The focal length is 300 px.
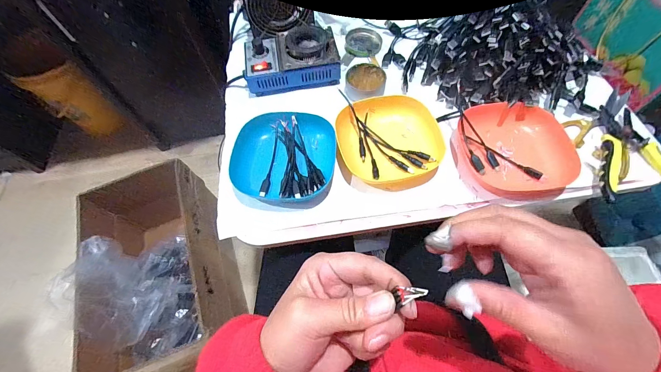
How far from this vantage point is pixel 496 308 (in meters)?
0.173

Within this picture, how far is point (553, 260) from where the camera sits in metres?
0.158

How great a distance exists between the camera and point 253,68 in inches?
18.40

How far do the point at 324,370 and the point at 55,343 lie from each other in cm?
93.6

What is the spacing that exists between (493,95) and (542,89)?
0.092 metres

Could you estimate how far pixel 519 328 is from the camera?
17.3 centimetres

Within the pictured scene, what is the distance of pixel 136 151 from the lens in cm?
112.5

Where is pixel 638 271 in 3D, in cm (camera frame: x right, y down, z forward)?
(69.4, 19.1, 66.8)

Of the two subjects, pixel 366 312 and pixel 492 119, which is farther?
pixel 492 119

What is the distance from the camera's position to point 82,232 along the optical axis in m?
0.727

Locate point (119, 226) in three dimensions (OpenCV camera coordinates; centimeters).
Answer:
(-58.4, 11.2, 82.1)

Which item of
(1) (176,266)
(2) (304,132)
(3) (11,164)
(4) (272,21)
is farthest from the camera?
(3) (11,164)

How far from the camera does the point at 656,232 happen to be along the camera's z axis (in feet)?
2.123

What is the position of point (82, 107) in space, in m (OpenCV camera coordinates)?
(-0.847, -0.267, 1.011)

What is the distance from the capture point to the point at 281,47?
0.481 metres

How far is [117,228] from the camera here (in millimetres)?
813

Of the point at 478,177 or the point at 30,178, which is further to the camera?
the point at 30,178

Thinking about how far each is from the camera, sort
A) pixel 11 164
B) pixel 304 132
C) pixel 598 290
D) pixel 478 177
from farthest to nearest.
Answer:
pixel 11 164 > pixel 304 132 > pixel 478 177 > pixel 598 290

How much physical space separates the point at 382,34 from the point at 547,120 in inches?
12.15

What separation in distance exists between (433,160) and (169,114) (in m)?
1.022

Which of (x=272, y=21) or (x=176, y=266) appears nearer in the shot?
(x=272, y=21)

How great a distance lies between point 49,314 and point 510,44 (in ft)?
3.875

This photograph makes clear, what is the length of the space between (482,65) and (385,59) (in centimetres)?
15.6
